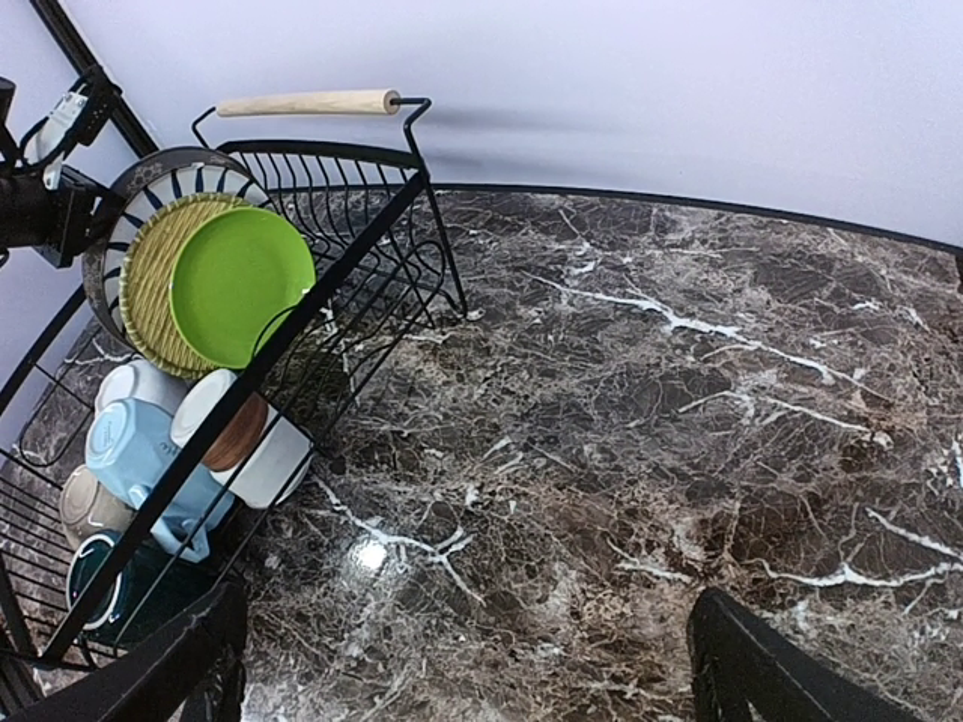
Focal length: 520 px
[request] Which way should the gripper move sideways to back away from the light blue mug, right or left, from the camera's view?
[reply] Right
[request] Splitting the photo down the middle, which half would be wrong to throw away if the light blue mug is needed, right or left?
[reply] Left
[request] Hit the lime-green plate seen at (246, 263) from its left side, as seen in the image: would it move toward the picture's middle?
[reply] Yes
